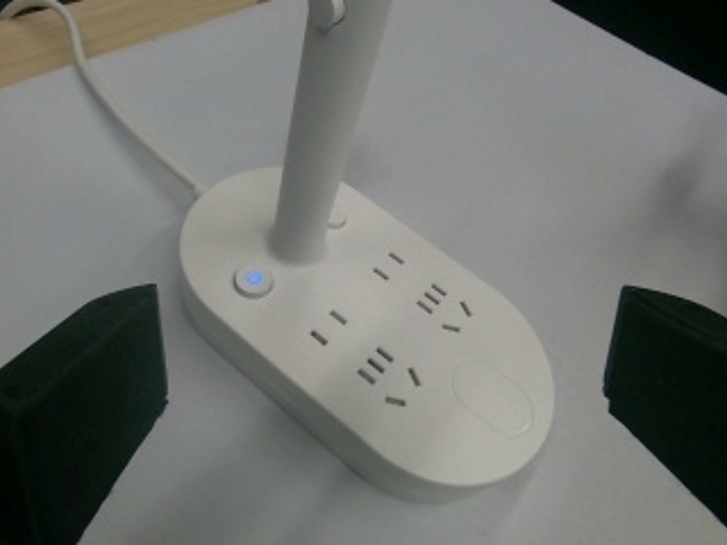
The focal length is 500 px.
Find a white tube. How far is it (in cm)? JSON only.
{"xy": [339, 51], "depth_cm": 13.5}
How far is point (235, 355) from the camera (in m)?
0.202
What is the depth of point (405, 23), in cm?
42.2
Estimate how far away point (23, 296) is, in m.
0.211
